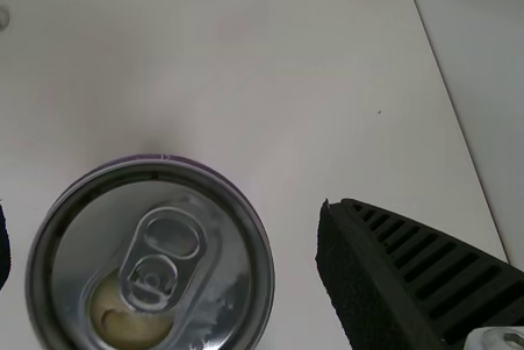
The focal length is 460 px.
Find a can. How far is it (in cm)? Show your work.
Pixel: (150, 284)
Opposite edges: (47, 217), (257, 341)
Span in the image = √((257 - 47)² + (341 - 217)²) = 244 px
Real span ≈ 5.5 cm
Distance = focal length · real span / span in the image = 460 · 5.5 / 244 = 10.4 cm
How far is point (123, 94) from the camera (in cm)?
24.9
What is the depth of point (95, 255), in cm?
9.9
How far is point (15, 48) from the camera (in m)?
0.245
